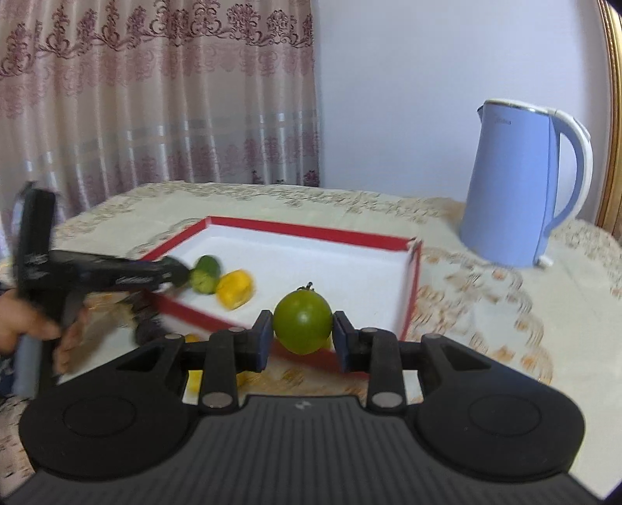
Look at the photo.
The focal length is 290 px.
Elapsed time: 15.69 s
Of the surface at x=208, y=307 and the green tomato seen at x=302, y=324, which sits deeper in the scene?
The surface at x=208, y=307 is further away.

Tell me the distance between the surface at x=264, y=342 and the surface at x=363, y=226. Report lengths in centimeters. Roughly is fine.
Just about 39 centimetres.

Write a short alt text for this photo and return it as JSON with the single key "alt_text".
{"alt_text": "A black gripper holds a round green fruit in front of a red-rimmed white tray on a patterned tablecloth, with a light blue pitcher to the right."}

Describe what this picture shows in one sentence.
A black gripper holds a round green tomato-like fruit over a table with a patterned cloth, where a red-rimmed white tray, small green and yellow items and a blue pitcher with a white handle sit, while a person's hand holds another black device at the left.

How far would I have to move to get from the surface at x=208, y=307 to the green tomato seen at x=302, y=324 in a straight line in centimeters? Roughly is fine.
Looks like 20 centimetres.

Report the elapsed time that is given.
15.69 s

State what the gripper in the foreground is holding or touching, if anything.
It is holding a round green fruit that looks like a tomato.

